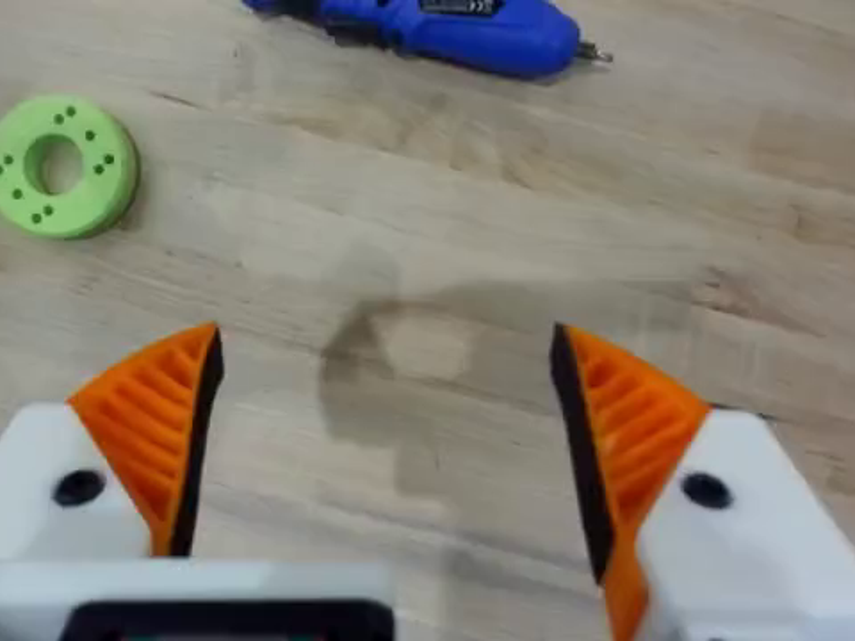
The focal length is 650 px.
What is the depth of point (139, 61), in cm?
42.2
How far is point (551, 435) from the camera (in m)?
0.416
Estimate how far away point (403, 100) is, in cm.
41.9
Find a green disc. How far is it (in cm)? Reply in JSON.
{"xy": [50, 118], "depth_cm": 40.2}
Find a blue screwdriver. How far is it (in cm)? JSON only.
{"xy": [503, 36], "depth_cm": 37.9}
